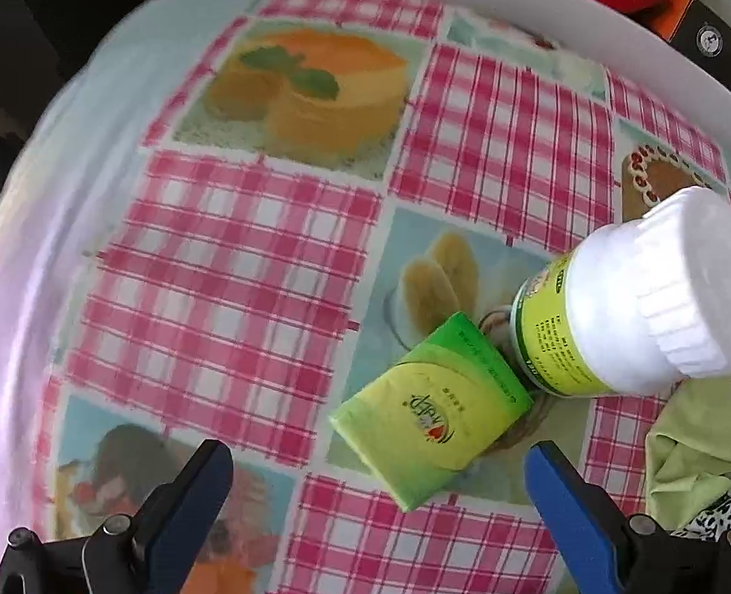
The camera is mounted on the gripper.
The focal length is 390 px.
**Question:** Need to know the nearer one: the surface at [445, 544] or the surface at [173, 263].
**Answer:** the surface at [445, 544]

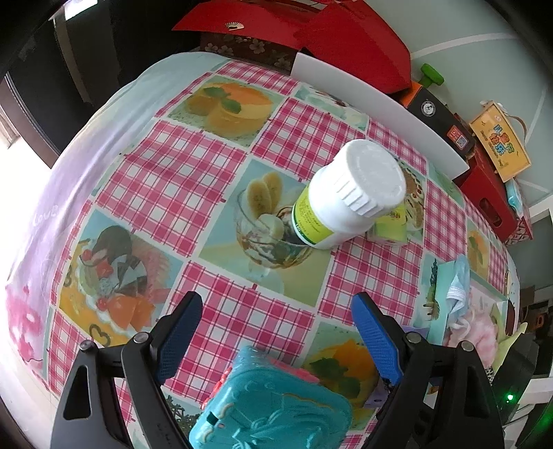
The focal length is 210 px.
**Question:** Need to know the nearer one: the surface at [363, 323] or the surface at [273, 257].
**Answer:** the surface at [363, 323]

